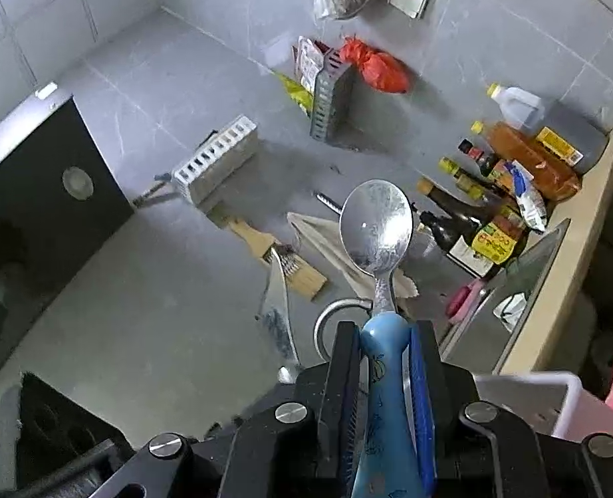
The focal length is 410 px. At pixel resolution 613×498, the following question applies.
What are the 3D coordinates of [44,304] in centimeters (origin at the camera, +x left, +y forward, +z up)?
(70.8, 92.1, -15.4)

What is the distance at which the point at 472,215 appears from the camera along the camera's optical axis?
81.7 centimetres

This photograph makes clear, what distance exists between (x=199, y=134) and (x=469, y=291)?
0.860 m

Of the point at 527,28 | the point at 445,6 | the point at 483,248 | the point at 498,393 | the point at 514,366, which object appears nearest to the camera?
the point at 498,393

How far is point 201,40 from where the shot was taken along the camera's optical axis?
4.322ft

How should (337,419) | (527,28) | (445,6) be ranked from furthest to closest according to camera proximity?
(445,6) → (527,28) → (337,419)

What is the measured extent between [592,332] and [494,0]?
629 mm

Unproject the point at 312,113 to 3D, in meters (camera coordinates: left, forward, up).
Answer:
(-0.010, 1.073, 0.367)

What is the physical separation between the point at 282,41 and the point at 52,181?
75.5 cm

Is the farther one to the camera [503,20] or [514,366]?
[503,20]

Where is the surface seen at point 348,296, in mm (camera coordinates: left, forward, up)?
(-98, 968, -112)

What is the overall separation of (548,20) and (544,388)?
2.422ft

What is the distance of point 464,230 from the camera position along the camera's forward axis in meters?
0.829

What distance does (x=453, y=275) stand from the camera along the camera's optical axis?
3.271ft

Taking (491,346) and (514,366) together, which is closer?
(514,366)

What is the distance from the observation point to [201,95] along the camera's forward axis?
3.965 ft

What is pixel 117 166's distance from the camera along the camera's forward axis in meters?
1.088

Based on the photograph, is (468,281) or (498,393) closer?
(498,393)

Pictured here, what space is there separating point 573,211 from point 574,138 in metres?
0.145

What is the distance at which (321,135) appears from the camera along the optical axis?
1.129 metres

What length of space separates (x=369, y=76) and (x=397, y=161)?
329mm

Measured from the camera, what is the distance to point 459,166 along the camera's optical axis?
3.268 feet

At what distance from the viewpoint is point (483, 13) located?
63.9 cm
